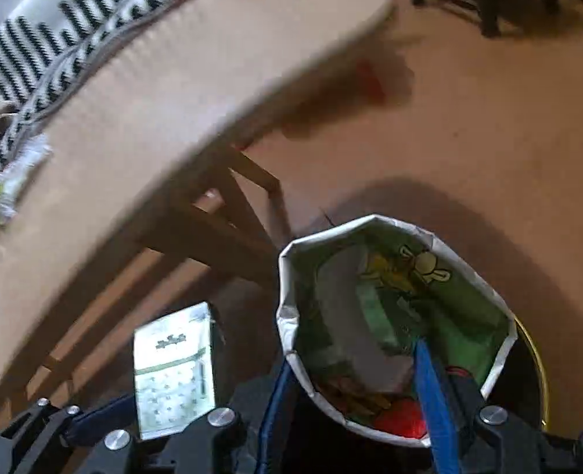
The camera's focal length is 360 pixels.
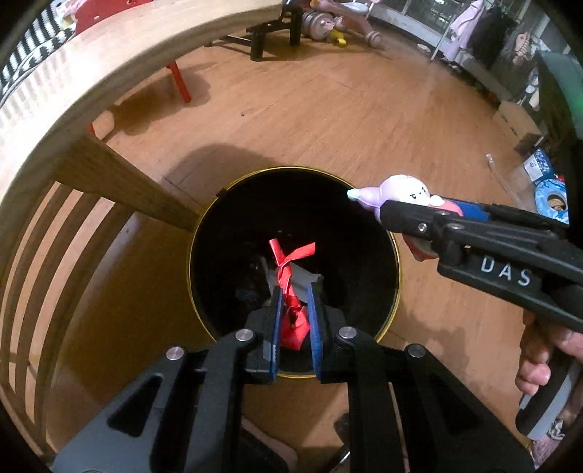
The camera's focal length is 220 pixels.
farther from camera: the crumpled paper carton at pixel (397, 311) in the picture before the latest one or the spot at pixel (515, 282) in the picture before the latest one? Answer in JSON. {"result": "spot at pixel (515, 282) in the picture before the latest one"}
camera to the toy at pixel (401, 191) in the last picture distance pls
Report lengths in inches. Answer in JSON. {"result_in": 5.3}
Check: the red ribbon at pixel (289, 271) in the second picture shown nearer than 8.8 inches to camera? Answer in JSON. {"result": true}
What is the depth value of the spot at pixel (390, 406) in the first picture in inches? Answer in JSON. {"result_in": 4.4}
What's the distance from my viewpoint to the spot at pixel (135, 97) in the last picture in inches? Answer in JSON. {"result_in": 25.2}
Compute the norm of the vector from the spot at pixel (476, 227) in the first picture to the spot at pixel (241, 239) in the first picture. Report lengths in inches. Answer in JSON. {"result_in": 16.2}
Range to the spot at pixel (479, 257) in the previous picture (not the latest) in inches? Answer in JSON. {"result_in": 20.8}
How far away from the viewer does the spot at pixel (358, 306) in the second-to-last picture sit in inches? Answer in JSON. {"result_in": 4.3}
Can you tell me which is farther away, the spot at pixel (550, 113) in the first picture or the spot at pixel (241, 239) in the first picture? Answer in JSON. {"result": "spot at pixel (550, 113) in the first picture"}
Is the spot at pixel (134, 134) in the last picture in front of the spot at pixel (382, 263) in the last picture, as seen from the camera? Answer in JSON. {"result": false}
